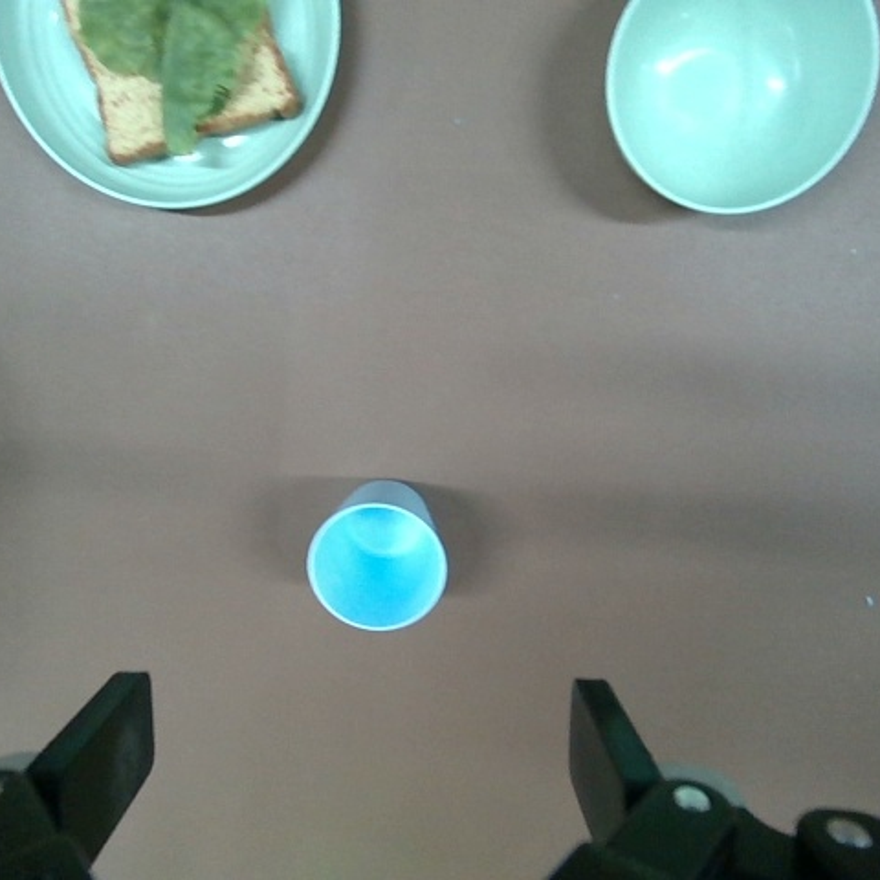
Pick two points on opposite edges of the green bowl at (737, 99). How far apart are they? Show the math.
Physical span ≈ 13.4 cm
Opposite edges: (607, 107), (869, 107)
Span in pixels = 869 - 607 = 262 px
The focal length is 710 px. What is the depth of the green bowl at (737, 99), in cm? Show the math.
Depth = focal length × physical span / span in pixels = 710 × 13.4 / 262 = 36.3 cm
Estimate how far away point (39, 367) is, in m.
0.467
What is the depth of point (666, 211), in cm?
42.8
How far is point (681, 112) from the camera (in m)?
0.403
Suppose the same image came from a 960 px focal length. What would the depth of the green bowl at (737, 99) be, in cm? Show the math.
Depth = focal length × physical span / span in pixels = 960 × 13.4 / 262 = 49.1 cm
